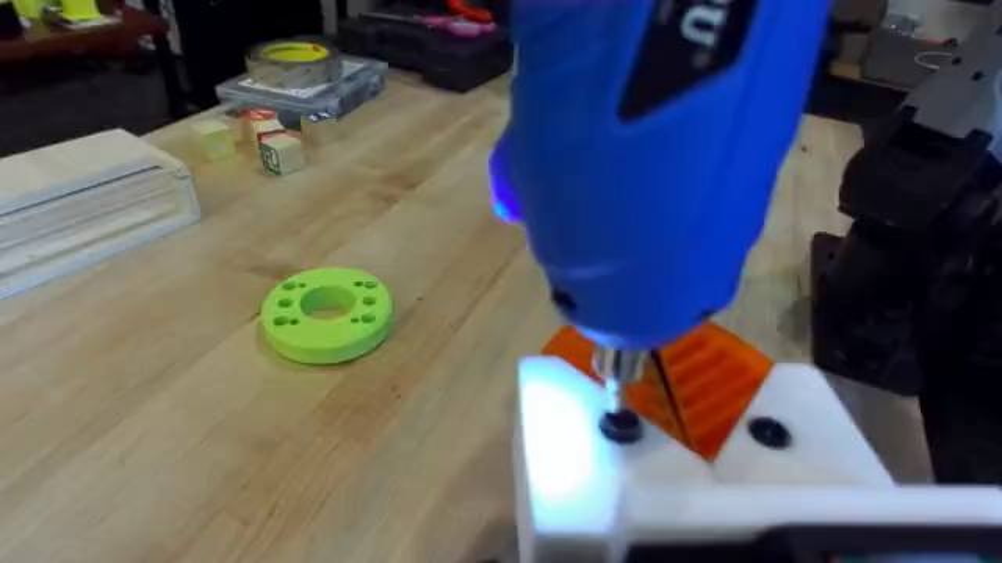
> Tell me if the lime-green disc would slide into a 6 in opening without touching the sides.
Yes.
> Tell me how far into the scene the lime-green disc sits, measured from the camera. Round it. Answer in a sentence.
It's about 16 in away.
